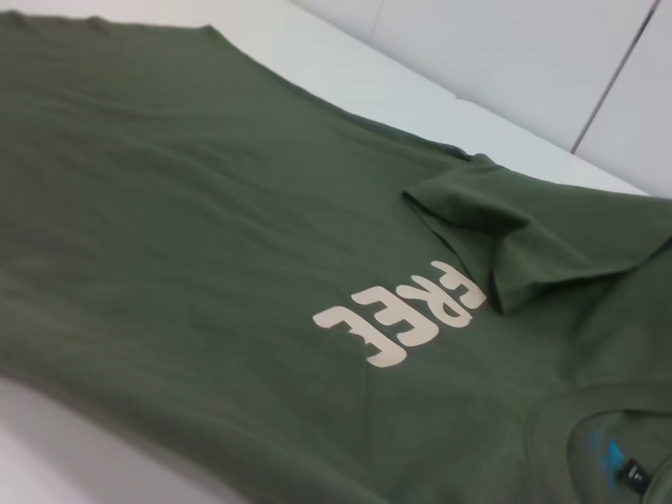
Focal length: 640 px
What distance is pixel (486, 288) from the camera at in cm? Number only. 45.9
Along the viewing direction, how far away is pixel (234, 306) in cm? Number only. 35.0
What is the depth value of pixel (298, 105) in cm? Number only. 68.1
